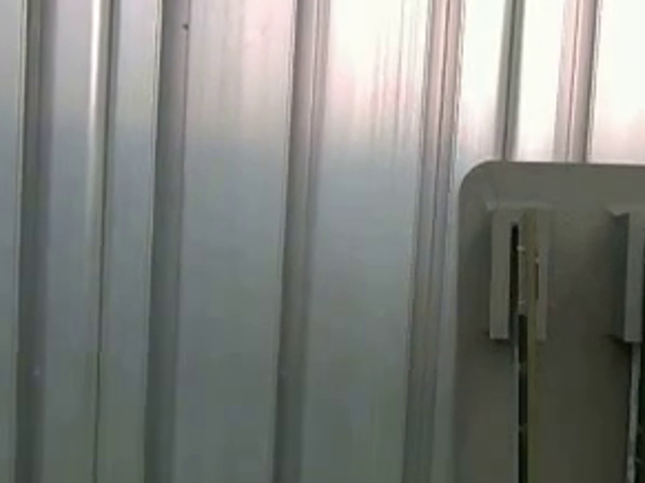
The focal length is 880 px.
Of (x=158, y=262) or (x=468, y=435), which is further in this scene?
(x=158, y=262)

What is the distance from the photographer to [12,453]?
0.918 feet

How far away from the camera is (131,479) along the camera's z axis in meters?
0.274

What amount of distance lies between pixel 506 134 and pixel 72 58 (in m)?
0.131

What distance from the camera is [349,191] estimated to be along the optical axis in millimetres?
265

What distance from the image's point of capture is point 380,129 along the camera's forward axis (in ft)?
0.866

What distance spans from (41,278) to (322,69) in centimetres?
10.6

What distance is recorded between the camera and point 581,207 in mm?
246

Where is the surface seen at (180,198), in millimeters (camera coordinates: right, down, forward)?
(-41, -12, 274)

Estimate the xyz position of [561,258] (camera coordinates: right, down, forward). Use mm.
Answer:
(69, 5, 246)

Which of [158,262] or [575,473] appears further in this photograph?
[158,262]

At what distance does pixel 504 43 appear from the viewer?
25.8 cm

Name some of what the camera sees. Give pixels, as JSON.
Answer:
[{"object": "ram", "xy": [521, 386]}]

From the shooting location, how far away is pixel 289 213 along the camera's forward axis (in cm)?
26.9

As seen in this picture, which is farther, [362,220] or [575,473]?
[362,220]

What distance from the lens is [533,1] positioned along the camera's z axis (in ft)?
0.844

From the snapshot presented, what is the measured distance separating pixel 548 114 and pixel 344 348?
92 mm

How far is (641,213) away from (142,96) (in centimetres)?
15.0
